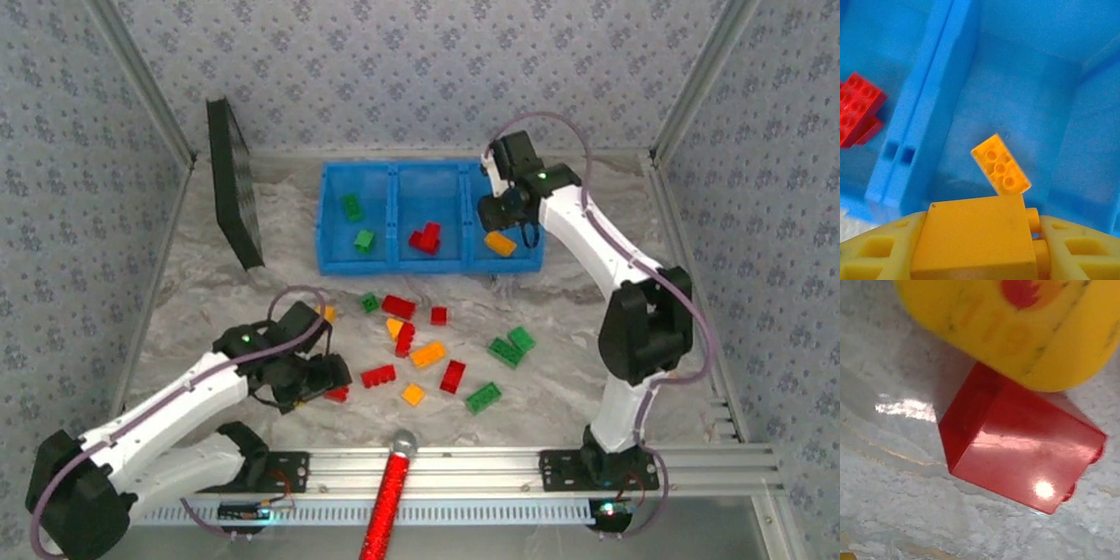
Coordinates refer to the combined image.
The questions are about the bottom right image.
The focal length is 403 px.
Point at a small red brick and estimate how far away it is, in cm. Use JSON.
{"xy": [1020, 437], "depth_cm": 11.4}
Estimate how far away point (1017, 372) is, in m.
0.105
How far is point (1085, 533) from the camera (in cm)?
17.9
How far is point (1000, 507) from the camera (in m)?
0.161
